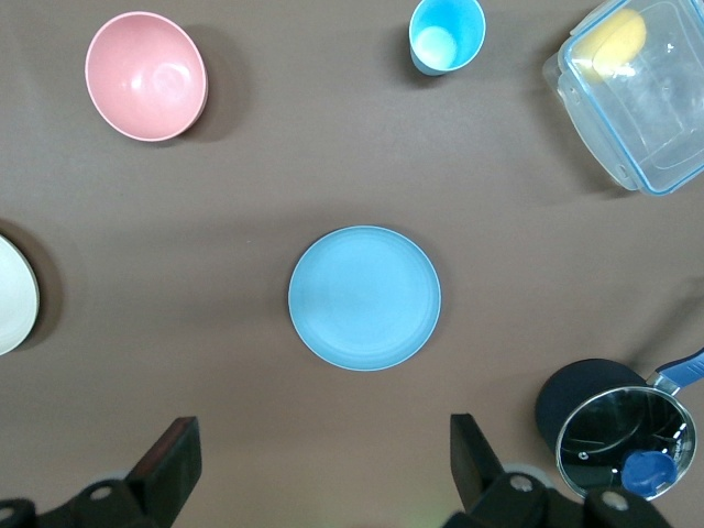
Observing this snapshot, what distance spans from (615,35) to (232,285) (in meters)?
0.54

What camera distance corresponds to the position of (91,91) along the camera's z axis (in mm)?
479

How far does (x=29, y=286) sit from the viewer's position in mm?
574

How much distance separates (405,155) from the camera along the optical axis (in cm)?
53.7

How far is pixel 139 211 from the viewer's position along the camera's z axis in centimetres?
56.3

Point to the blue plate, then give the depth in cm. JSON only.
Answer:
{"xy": [363, 297], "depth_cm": 57.9}

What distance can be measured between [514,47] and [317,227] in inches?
12.72

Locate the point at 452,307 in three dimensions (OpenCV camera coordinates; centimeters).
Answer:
(13.4, 5.7, 58.3)

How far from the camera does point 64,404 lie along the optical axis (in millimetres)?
634

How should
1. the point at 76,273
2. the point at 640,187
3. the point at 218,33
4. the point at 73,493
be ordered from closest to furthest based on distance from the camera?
the point at 640,187, the point at 218,33, the point at 76,273, the point at 73,493

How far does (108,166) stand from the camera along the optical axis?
0.55 metres

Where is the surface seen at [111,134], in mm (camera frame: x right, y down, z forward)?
(-311, -168, 540)

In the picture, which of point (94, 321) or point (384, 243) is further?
point (94, 321)

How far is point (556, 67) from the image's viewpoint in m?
0.48

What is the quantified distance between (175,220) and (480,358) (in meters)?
0.46

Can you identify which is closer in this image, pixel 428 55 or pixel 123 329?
pixel 428 55

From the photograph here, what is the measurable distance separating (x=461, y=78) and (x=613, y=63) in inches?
6.30

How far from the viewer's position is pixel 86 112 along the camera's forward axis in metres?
0.53
